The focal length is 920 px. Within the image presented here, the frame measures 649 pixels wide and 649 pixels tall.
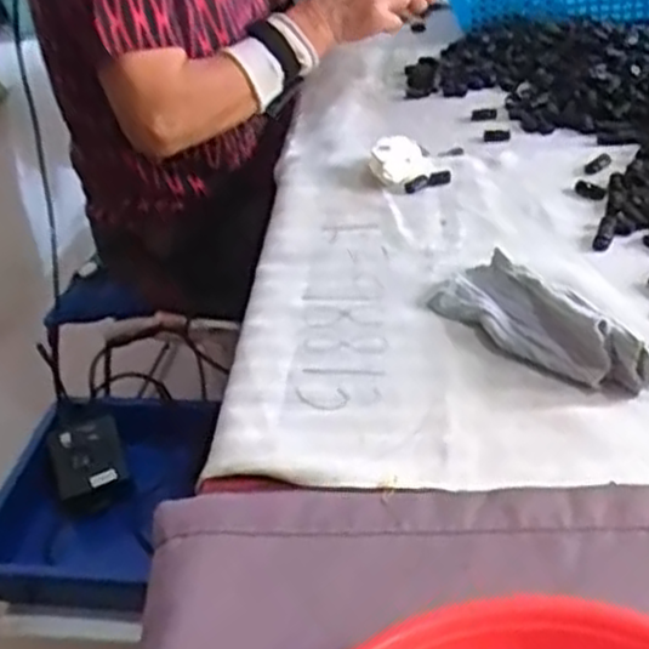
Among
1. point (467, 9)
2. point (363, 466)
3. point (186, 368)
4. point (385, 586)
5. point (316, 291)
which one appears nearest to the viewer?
point (385, 586)

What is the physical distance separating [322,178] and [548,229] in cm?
23.2

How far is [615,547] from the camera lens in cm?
50.0

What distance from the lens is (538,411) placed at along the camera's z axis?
0.59 metres

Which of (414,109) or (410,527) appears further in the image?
(414,109)

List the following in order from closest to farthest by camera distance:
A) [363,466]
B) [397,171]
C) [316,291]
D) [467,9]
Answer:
[363,466], [316,291], [397,171], [467,9]

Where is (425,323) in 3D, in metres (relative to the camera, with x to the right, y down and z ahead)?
(0.074, -0.001, 0.682)

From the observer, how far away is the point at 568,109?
92.9cm

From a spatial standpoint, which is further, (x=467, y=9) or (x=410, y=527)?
(x=467, y=9)

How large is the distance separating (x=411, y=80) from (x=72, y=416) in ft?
1.78

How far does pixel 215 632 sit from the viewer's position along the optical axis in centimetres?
48.2

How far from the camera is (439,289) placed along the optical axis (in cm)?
69.9

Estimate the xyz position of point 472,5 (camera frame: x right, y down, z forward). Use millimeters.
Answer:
(184, -397, 1133)

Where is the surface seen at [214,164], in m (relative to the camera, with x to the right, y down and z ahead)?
(-0.123, -0.178, 1.024)

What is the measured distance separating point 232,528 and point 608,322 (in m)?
0.26

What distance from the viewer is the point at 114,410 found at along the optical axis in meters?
1.06

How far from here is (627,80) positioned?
3.003 feet

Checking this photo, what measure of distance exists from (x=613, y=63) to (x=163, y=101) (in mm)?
462

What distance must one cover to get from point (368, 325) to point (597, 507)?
24.4cm

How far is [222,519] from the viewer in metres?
0.54

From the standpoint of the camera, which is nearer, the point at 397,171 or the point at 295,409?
the point at 295,409

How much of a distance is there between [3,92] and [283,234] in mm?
1725

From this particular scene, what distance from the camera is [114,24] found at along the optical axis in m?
0.83
